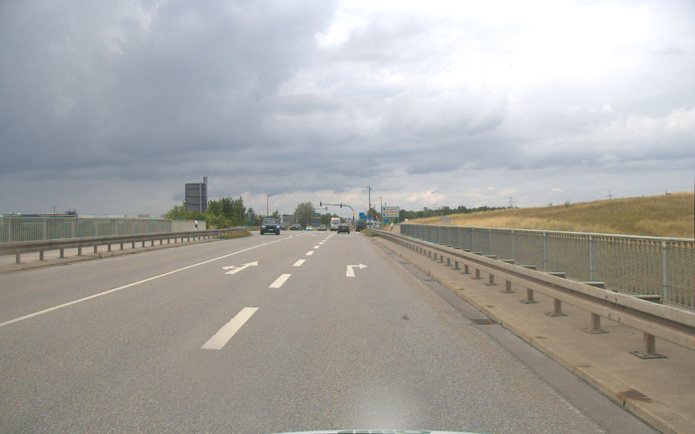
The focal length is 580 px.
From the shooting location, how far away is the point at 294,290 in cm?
1267

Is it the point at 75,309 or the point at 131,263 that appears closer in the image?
the point at 75,309

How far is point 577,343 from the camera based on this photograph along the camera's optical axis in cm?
692

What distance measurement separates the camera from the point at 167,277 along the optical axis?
15449 mm

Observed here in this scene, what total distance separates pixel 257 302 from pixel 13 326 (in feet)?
13.2

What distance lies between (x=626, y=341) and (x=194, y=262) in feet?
54.9

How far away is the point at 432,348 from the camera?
7117mm

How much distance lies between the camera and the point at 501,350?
6.93 metres

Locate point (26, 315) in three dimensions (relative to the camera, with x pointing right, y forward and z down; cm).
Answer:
(-507, 906, 152)

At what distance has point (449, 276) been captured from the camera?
15405 millimetres

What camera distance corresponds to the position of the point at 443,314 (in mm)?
9637

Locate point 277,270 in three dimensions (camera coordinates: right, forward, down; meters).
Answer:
(-2.32, 18.01, 1.67)

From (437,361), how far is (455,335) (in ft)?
4.69

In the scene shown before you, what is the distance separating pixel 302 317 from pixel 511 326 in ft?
10.5

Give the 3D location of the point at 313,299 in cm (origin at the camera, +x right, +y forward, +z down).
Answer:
(-77, 1138, 160)

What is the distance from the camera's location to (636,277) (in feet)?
27.3

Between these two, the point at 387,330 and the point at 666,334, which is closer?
the point at 666,334

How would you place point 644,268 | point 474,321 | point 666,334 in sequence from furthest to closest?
point 474,321
point 644,268
point 666,334

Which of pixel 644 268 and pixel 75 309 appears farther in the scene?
pixel 75 309

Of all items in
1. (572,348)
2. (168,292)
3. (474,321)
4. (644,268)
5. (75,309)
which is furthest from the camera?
(168,292)

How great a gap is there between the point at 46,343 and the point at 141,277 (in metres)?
8.32

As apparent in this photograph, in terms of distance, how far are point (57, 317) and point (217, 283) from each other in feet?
17.4

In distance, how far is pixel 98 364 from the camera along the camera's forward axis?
614 cm
